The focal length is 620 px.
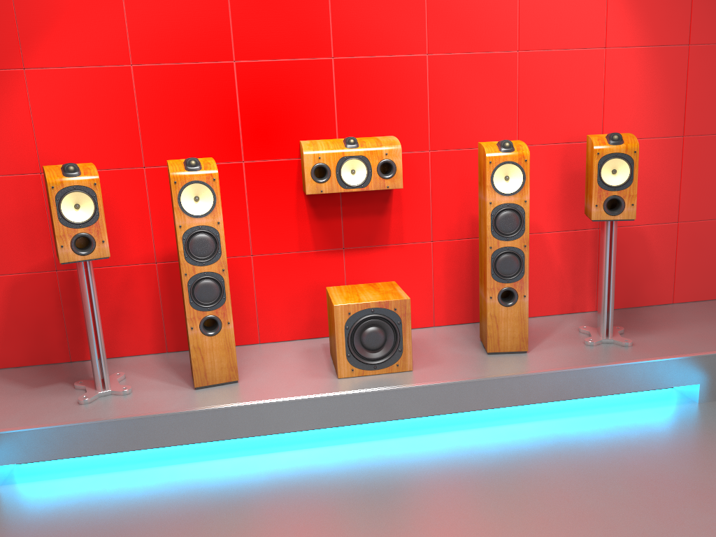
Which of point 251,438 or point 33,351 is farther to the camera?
point 33,351

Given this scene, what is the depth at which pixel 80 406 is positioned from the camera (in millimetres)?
2748

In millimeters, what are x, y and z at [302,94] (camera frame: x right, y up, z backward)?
(-287, 897, -3202)

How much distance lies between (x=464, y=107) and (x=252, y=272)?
1452mm

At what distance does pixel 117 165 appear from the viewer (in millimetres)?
3140

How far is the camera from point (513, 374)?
2.84 metres

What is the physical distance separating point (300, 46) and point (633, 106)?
1881 millimetres

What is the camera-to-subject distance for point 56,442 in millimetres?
2586

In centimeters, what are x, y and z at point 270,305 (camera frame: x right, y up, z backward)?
(-48, -21, -341)

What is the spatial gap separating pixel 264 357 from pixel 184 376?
42 cm

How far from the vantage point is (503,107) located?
3374 mm

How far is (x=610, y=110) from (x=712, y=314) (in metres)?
1.30

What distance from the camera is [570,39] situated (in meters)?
3.35

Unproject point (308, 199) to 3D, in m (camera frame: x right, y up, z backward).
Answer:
(-0.27, 0.37, -3.32)

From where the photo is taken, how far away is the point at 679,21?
342 cm

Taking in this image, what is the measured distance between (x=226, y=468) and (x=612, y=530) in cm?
153

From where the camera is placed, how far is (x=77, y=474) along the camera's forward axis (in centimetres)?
267

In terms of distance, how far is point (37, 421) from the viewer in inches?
103

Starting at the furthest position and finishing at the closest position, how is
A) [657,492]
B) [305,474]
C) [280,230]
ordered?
[280,230] > [305,474] > [657,492]

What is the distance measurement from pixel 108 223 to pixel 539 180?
7.68 feet

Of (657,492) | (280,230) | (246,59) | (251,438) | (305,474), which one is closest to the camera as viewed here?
(657,492)

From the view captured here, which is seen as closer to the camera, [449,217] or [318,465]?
[318,465]

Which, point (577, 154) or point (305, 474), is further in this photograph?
point (577, 154)
